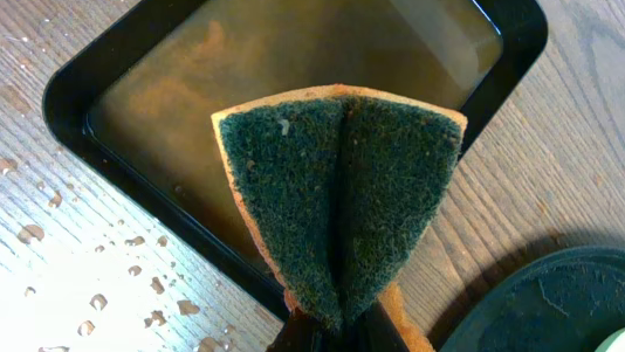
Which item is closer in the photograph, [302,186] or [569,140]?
[302,186]

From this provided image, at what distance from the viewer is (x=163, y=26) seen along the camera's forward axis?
0.716 feet

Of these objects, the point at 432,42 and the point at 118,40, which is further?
the point at 432,42

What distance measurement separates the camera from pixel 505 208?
11.55 inches

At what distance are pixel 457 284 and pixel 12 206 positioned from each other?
285 millimetres

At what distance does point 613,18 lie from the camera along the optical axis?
32.8cm

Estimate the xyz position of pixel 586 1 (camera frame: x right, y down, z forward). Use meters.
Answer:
(0.245, -0.156, 0.320)

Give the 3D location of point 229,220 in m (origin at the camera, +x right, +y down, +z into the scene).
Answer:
(-0.050, 0.027, 0.237)

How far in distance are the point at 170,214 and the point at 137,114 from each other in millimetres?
61

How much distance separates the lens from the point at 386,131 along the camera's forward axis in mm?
77

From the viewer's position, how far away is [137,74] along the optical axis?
22.4 centimetres

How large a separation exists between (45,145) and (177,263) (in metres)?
0.096

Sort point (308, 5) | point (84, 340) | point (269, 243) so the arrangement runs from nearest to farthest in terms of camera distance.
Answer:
point (269, 243) → point (84, 340) → point (308, 5)

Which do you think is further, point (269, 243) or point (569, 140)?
point (569, 140)

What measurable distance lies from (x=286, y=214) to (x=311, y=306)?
0.019 m

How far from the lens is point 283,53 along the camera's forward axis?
0.246 metres

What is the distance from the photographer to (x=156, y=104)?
0.743ft

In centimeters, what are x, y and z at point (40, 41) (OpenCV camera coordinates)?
(-14.7, -7.3, 21.4)

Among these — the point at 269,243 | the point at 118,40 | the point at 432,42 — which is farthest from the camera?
the point at 432,42

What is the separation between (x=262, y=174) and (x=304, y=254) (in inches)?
0.69

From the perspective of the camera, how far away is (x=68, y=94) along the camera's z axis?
191mm

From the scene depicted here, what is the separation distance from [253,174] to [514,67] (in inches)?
10.28

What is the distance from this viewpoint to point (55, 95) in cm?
18.2
